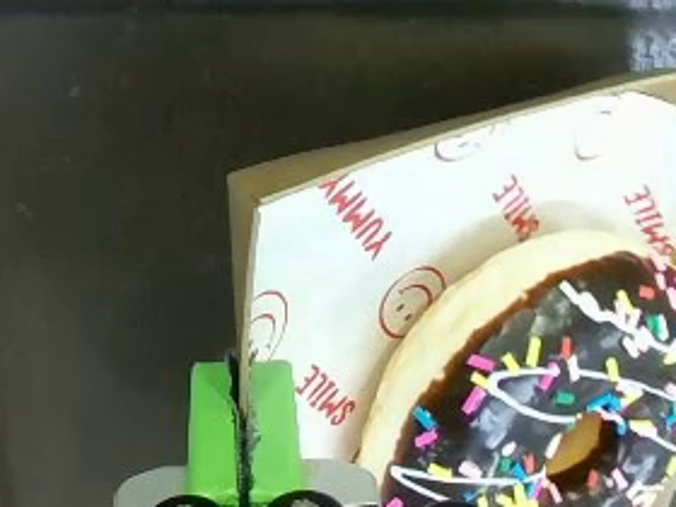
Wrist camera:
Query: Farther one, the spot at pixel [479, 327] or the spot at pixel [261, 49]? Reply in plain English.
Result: My answer is the spot at pixel [261, 49].
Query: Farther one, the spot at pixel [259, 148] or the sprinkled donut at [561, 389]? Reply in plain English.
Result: My answer is the spot at pixel [259, 148].
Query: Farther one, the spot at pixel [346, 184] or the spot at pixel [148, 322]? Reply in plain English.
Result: My answer is the spot at pixel [148, 322].
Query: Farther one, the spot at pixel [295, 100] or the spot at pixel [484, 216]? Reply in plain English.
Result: My answer is the spot at pixel [295, 100].
